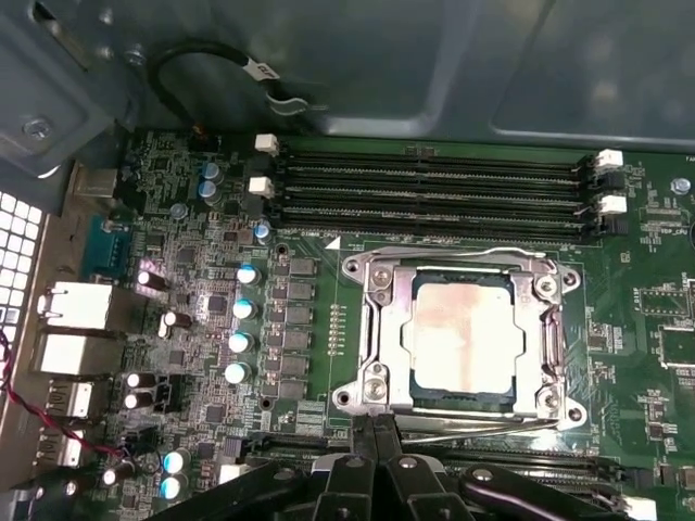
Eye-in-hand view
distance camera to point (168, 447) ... 17.5 cm
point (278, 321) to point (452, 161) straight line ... 10.6 cm
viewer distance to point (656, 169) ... 19.6 cm
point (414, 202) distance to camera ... 19.1 cm
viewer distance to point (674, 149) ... 19.6 cm
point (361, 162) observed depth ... 19.6 cm
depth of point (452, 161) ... 19.6 cm
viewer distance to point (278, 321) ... 18.4 cm
